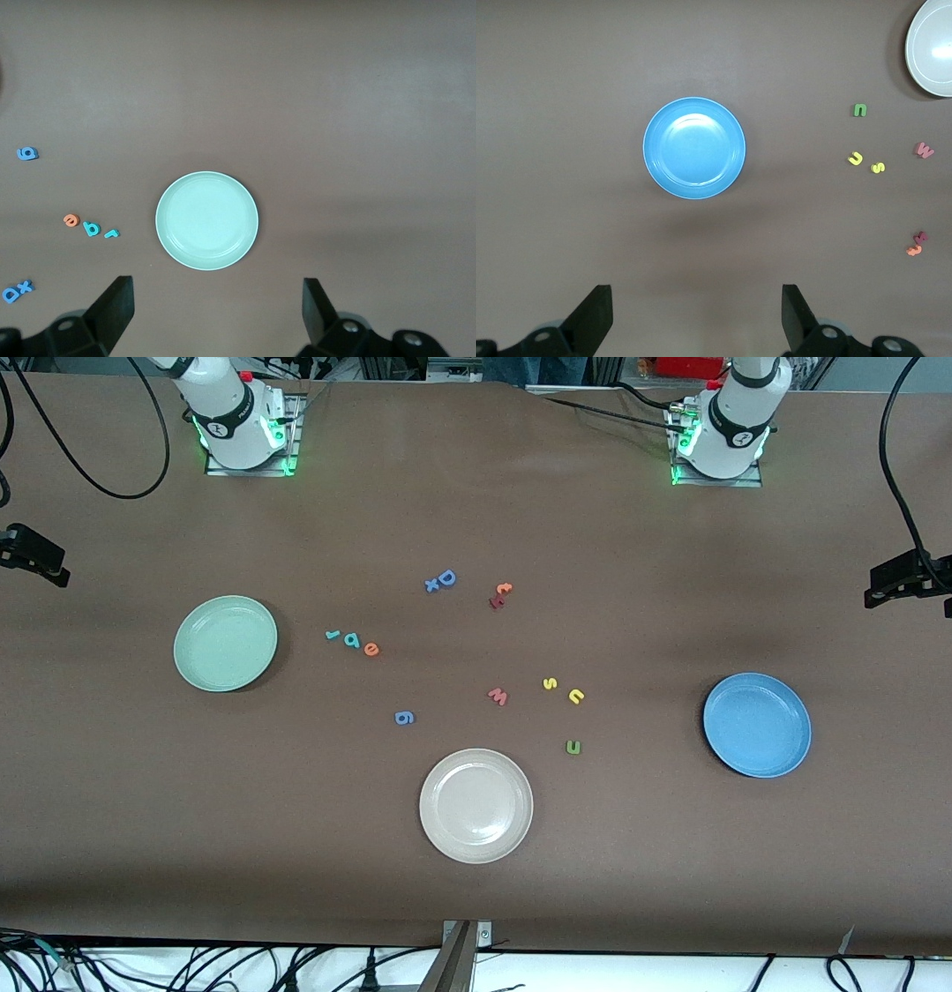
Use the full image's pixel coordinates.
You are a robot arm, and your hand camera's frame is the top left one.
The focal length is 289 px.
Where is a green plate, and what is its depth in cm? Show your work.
Pixel: (206, 221)
Edge pixels: (155, 220), (258, 220)
Apparent span = 258 - 155 = 103 px
Real span ≈ 19.9 cm
Distance from the camera = focal length · real span / apparent span = 289 · 19.9 / 103 = 55.8 cm
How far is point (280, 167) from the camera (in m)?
0.566
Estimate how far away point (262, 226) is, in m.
0.581
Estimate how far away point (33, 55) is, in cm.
53.4
